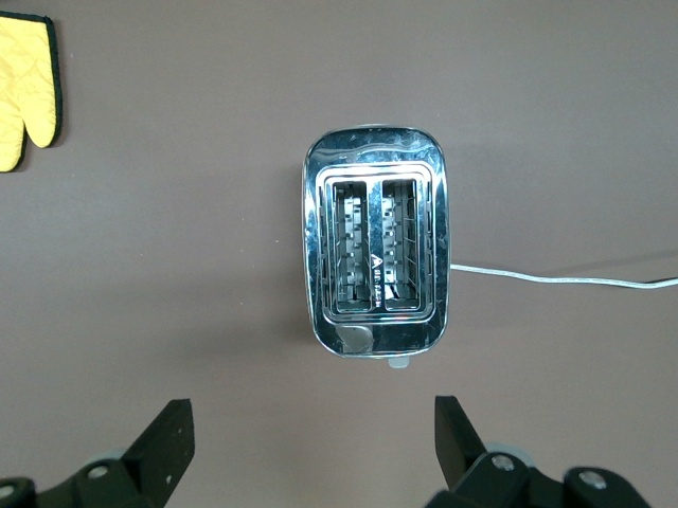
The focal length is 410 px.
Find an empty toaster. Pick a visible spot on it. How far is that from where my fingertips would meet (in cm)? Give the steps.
Where the fingertips would meet: at (314, 404), depth ~ 16.4 cm
Empty toaster: at (376, 241), depth ~ 43.4 cm
Ahead = object depth - fingertip depth = 43.4 - 16.4 = 27.0 cm
Right of the fingertips ~ 4.8 cm
Down from the fingertips ~ -7.4 cm
Total distance = sqrt(ahead**2 + right**2 + down**2) = sqrt(27.0**2 + 4.8**2 + (-7.4)**2) = 28.4 cm
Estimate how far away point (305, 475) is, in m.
0.661
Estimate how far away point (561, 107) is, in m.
0.583
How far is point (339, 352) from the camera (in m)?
0.448
